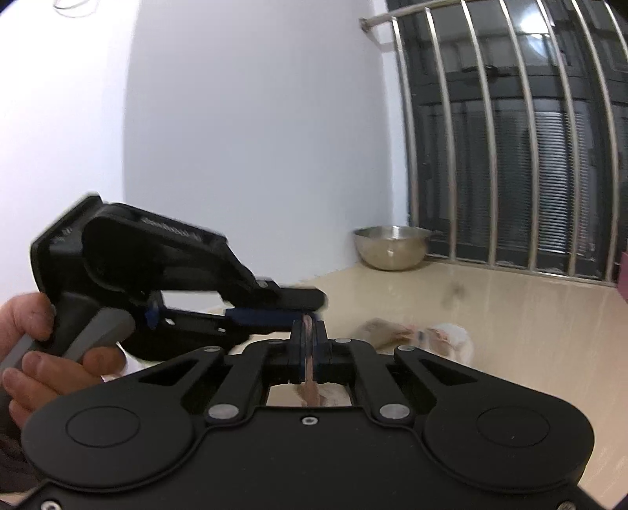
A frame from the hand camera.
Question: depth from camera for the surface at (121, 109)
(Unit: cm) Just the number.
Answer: 39.8

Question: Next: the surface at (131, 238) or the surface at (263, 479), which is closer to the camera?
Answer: surface at (263, 479)

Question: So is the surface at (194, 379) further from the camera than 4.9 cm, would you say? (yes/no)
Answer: Yes

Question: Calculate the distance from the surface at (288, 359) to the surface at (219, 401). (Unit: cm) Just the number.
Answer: 3.8

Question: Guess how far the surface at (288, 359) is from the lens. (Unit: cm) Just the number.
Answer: 9.6

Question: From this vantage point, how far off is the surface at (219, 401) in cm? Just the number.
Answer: 6.0

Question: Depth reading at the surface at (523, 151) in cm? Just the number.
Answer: 63.6

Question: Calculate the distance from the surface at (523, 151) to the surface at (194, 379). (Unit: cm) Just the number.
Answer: 93.2

